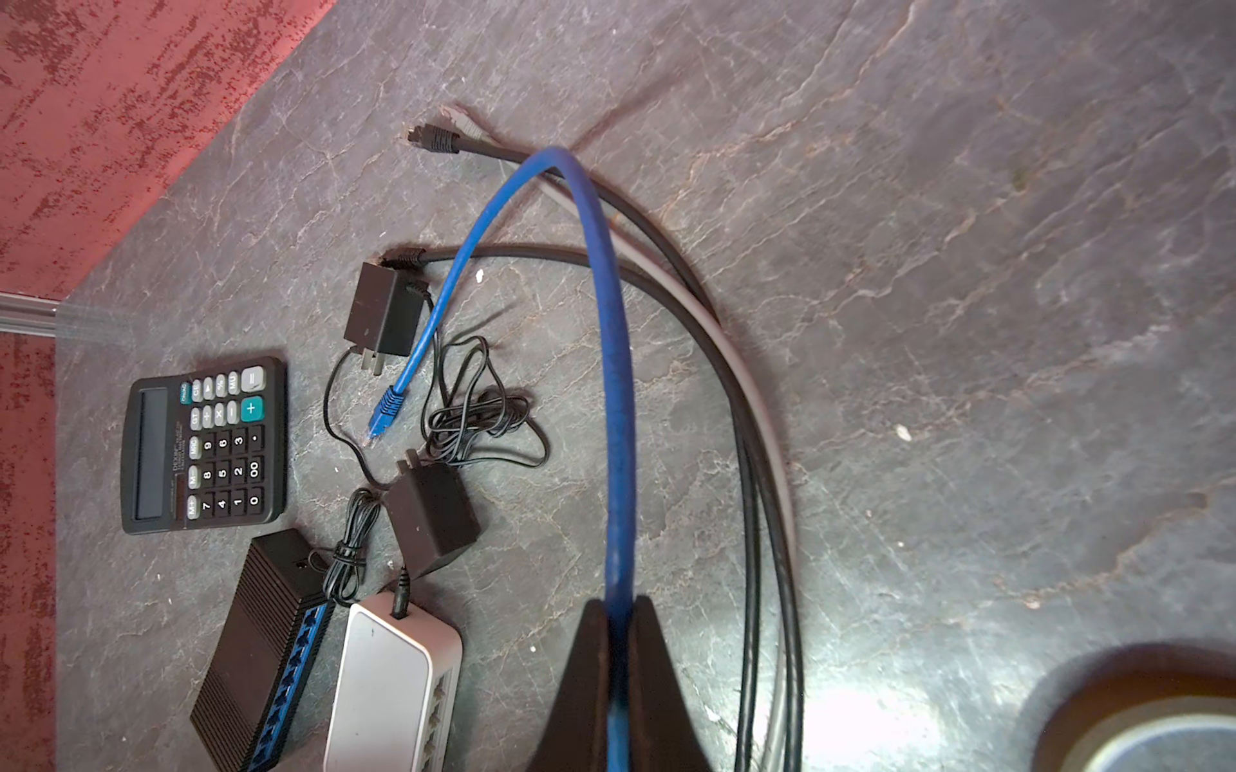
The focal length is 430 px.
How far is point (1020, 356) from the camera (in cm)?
15.8
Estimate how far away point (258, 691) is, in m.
0.284
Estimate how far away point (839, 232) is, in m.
0.187
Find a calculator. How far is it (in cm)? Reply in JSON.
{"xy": [203, 454], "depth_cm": 34.2}
